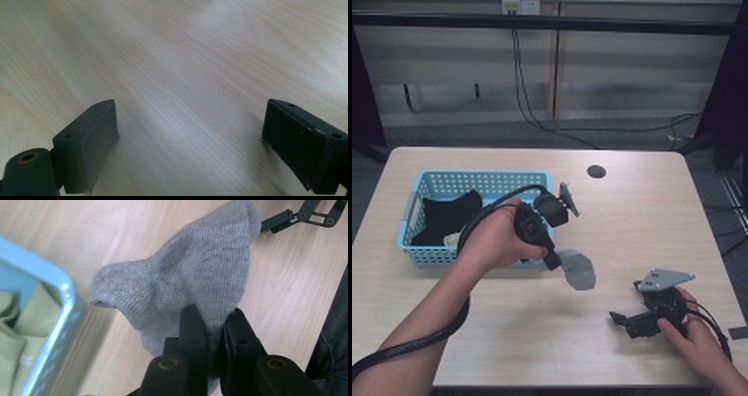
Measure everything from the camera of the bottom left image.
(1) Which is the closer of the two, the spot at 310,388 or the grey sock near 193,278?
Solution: The spot at 310,388
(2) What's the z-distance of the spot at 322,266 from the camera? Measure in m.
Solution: 0.267 metres
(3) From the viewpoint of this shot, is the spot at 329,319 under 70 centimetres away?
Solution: Yes
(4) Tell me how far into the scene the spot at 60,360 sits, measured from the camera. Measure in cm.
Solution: 21.8 centimetres
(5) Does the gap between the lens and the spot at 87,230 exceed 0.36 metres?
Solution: No
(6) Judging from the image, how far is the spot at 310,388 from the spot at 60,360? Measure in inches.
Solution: 8.2 inches
